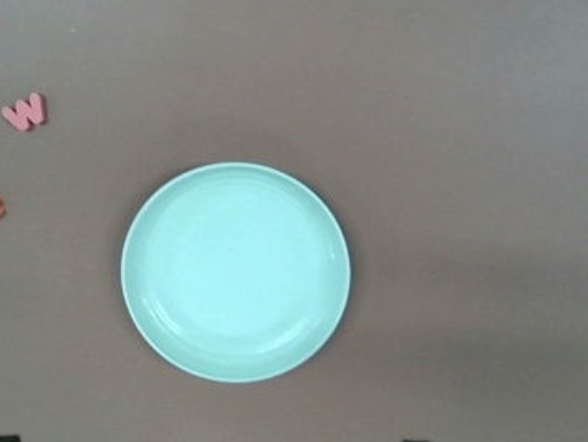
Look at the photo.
### What's the distance from my viewpoint to the spot at (287, 295)?
Its depth is about 0.576 m.

### I'd like the distance from the camera to the spot at (110, 222).
Somewhere near 0.562 m.

### How far away does the green plate @ (236, 272) sit from the point where this was shot?
0.571 m, roughly.

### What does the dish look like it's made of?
Smooth, glossy plastic or glazed ceramic

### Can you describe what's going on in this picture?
A round, empty mint-green plate sits on a plain brownish-grey surface, seen from above. Near the left edge there is a pink letter W, with a bit of something orange cut off by the frame below it. Small dark shapes poke in along the bottom edge.

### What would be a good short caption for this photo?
Mint-green plate and a pink letter W

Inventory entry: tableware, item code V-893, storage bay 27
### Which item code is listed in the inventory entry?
V-893

